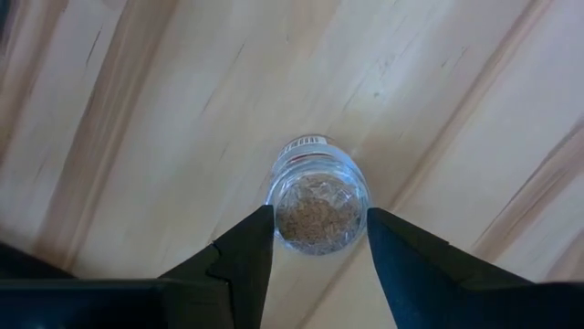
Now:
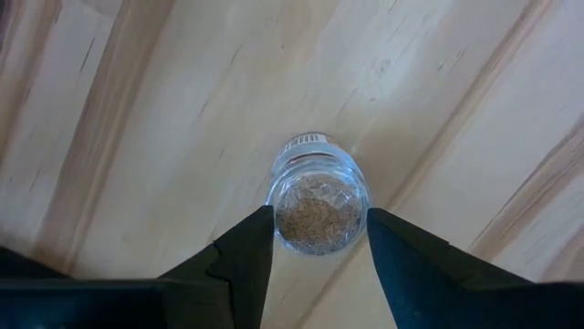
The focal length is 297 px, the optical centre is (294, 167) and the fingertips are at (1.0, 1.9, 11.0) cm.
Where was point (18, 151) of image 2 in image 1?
[19, 143]
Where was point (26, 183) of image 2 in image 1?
[29, 177]
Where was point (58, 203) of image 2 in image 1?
[60, 197]
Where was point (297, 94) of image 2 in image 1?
[299, 90]
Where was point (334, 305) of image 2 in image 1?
[339, 303]
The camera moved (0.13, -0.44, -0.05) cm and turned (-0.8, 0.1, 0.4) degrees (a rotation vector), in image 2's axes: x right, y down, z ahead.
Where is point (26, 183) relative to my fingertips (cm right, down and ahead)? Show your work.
Match in image 1: (29, 177)
Lens distortion: small
Without the rotation = (29, 177) rotated by (0.8, -0.1, -0.4) degrees = (28, 175)
Shift in y = 175 - 183 = -8 px, too small to triangulate
Depth ≈ 16.0 cm
Right of the camera ≈ -14.7 cm
Down from the camera ≈ 0.9 cm
Offset = (right, down, depth) - fingertips = (-14.7, 0.9, 16.0) - (1.0, 1.9, 11.0) = (-15.7, -1.0, 5.0) cm
Is that point where the fingertips would close? no
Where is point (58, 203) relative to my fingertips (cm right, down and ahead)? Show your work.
Match in image 1: (60, 197)
Lens distortion: small
Without the rotation = (60, 197) rotated by (0.8, -0.1, -0.4) degrees = (60, 194)
Shift in y = 194 - 203 = -9 px, too small to triangulate
Depth ≈ 16.3 cm
Right of the camera ≈ -13.2 cm
Down from the camera ≈ 2.0 cm
Offset = (right, down, depth) - fingertips = (-13.2, 2.0, 16.3) - (1.0, 1.9, 11.0) = (-14.2, 0.1, 5.3) cm
Is that point where the fingertips would close? no
